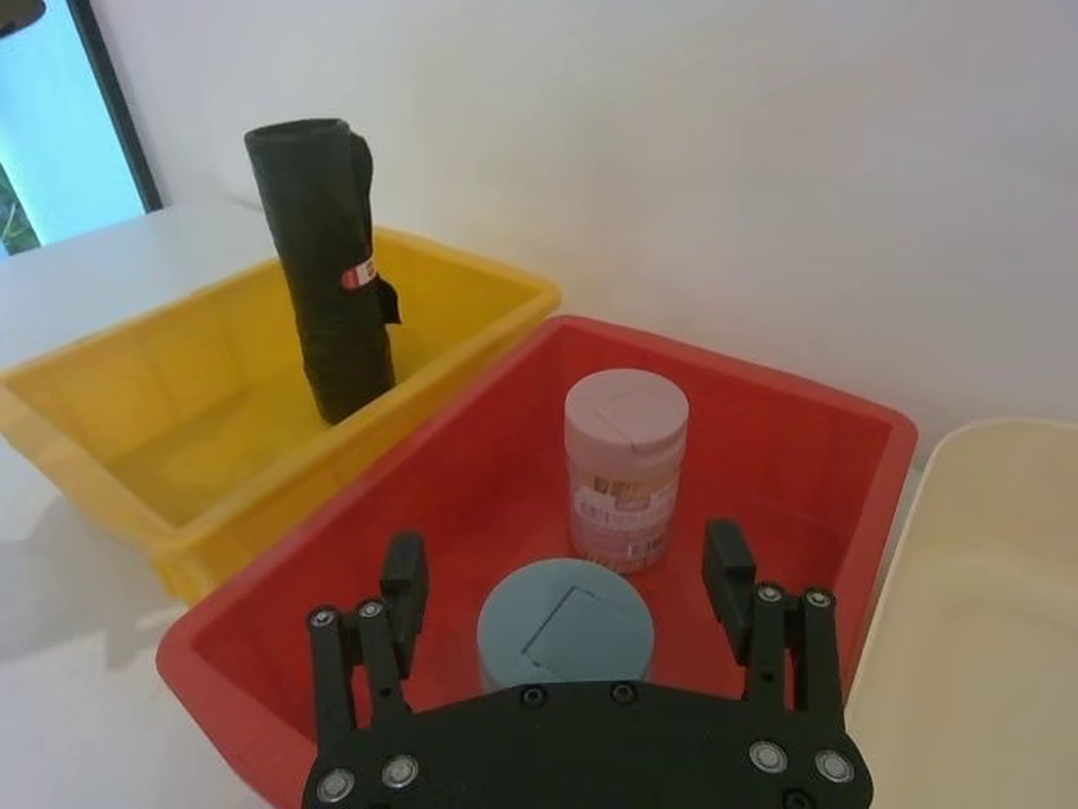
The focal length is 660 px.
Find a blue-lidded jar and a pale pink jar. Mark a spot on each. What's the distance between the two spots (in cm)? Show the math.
Blue-lidded jar: at (563, 622), depth ≈ 18.4 cm
Pale pink jar: at (629, 464), depth ≈ 25.0 cm
Difference across the image ≈ 4.7 cm
Depth difference = 25.0 - 18.4 = 6.6 cm
Straight-line distance = sqrt(difference across the image^2 + depth difference^2) = sqrt(4.7^2 + 6.6^2) = 8.1 cm
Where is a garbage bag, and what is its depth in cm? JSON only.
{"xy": [325, 262], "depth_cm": 32.3}
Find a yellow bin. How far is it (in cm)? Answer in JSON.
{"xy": [202, 420], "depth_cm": 38.8}
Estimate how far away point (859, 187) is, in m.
0.313
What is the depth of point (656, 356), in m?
0.318
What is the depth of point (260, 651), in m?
0.222
